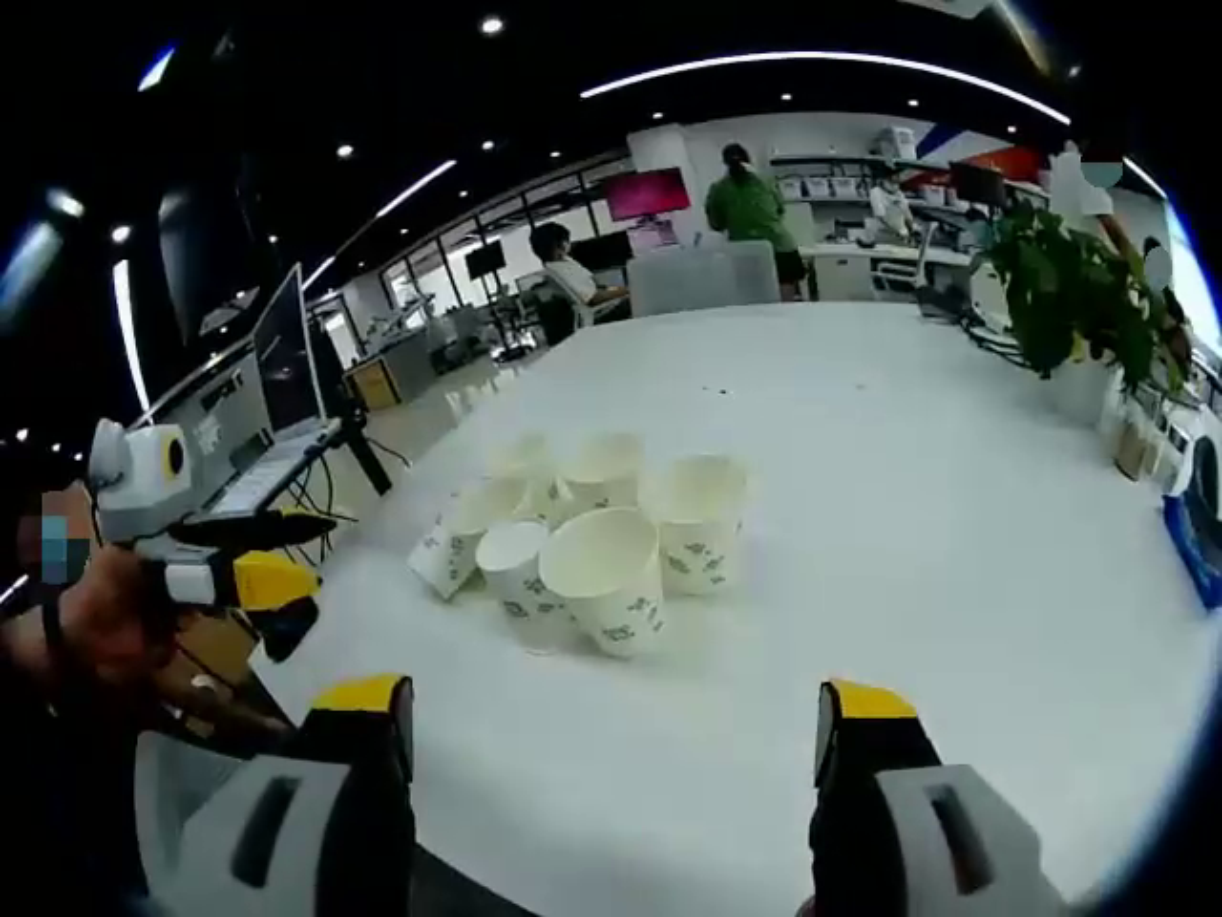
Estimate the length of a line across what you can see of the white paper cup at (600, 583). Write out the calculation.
Real size: about 6.4 cm
Endpoints: (547, 587), (660, 579)
Size in pixels = sqrt((660 - 547)^2 + (587 - 579)^2) = 113 px
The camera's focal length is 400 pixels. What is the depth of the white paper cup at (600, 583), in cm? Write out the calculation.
Distance from the camera = focal length * real size / size in pixels = 400 * 6.4 / 113 = 22.7 cm
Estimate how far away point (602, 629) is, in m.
0.230
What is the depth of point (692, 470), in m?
0.278
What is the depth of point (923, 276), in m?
1.406
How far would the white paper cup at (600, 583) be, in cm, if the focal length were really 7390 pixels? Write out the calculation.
Distance from the camera = focal length * real size / size in pixels = 7390 * 6.4 / 113 = 418.5 cm
